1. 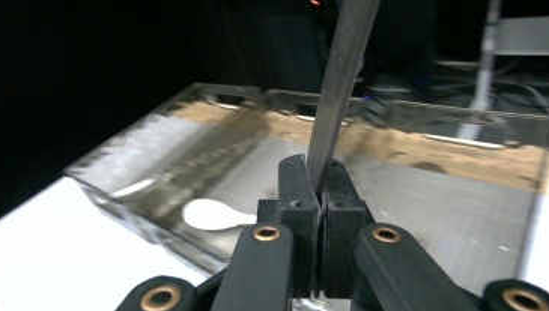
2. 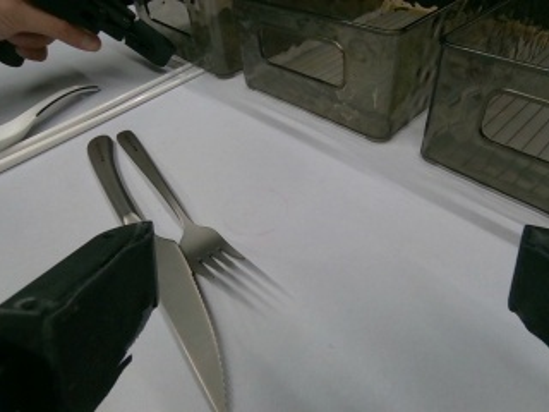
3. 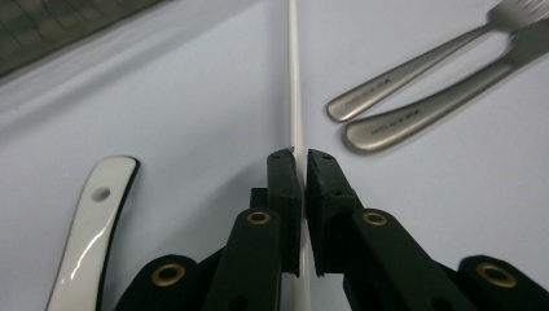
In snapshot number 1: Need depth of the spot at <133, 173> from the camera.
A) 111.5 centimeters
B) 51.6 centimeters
B) 51.6 centimeters

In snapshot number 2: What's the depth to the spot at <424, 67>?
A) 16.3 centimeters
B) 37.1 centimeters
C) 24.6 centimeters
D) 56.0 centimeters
C) 24.6 centimeters

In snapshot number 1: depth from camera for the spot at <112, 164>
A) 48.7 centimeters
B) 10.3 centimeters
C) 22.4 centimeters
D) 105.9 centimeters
A) 48.7 centimeters

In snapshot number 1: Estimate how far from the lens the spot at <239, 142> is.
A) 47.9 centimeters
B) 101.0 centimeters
A) 47.9 centimeters

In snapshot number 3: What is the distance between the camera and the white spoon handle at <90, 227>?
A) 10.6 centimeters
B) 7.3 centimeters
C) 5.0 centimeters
A) 10.6 centimeters

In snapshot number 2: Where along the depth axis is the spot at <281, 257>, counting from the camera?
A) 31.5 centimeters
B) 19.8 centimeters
B) 19.8 centimeters

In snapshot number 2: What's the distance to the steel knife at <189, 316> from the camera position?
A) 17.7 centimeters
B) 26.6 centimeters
A) 17.7 centimeters

